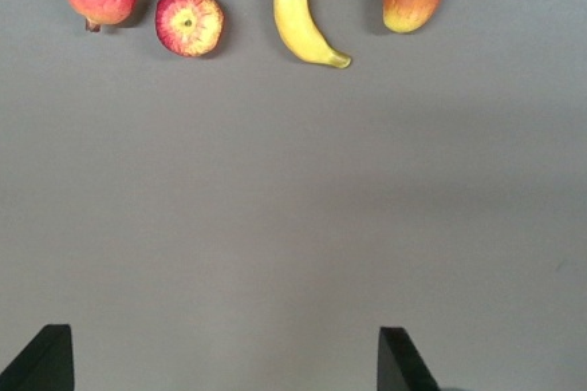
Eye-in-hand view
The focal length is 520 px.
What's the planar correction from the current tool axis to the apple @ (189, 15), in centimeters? left 6.1 centimeters, up 17.8 centimeters
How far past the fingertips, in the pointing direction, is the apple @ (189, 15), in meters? ~0.396 meters
